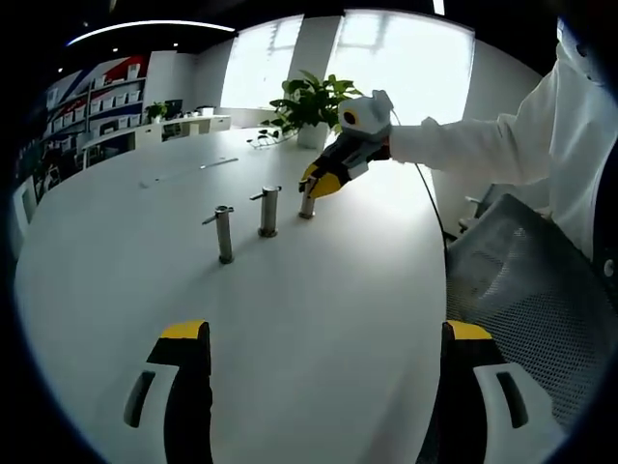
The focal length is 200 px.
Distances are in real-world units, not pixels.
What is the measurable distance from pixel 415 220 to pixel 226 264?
1.241ft

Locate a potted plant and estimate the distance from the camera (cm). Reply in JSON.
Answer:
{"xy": [311, 101], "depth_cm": 71.8}

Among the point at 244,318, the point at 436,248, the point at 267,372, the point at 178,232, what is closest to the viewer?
the point at 267,372

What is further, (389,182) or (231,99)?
(231,99)

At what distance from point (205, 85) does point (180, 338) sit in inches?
212.36

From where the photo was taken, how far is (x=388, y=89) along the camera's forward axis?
6.240 ft

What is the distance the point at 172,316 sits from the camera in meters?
0.136

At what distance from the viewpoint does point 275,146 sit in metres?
0.762

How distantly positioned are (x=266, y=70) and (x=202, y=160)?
333.7 centimetres

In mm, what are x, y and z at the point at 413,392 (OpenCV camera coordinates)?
(78, 132, 122)

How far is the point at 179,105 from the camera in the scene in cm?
236.2

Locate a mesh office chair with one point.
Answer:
(521,262)

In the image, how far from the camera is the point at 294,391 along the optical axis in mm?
117

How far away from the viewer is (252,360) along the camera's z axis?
0.426ft

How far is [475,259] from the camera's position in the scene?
26.0 cm

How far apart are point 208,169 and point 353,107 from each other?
0.377 metres

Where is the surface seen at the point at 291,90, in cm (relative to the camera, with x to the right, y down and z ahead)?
(-13.5, -63.5, 72.0)

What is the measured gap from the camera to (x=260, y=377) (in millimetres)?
120

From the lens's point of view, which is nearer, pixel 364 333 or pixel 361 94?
pixel 364 333
